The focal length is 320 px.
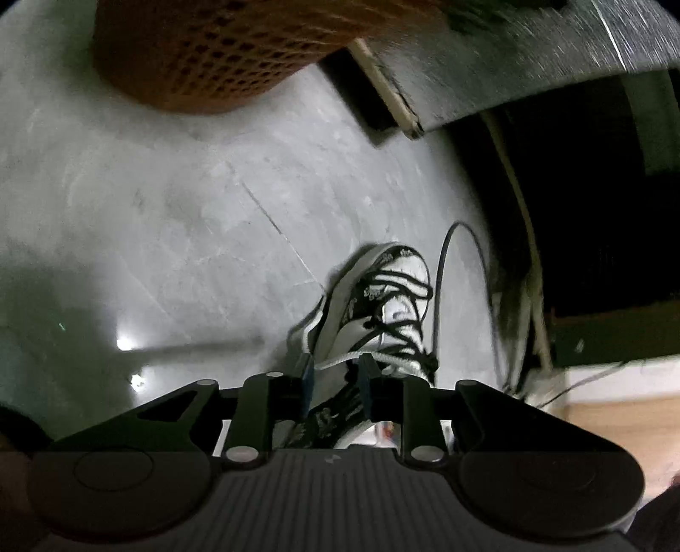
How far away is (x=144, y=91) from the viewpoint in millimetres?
162

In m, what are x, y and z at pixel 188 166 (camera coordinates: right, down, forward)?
(-0.109, -0.087, 0.206)

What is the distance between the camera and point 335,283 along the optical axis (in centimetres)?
29.9

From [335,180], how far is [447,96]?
0.159 m

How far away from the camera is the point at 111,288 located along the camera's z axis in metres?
0.162

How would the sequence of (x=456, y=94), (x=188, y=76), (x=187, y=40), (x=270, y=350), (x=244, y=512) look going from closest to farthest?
(x=244, y=512) < (x=187, y=40) < (x=188, y=76) < (x=270, y=350) < (x=456, y=94)

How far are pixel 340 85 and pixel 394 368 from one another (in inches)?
13.49

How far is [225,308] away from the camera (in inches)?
8.59

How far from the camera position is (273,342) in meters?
0.242

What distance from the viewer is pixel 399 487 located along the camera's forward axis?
0.161ft

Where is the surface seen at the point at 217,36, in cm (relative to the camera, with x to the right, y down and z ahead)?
(-6.2, -13.1, 12.1)

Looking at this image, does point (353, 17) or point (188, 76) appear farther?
point (188, 76)

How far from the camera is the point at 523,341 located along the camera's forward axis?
28.10 inches

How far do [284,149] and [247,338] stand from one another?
172 mm

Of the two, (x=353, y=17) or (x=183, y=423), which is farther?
(x=353, y=17)

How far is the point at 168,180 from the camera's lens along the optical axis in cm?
19.4

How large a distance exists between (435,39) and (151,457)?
0.373 m

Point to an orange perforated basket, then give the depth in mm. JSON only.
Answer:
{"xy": [203, 55], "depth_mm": 135}
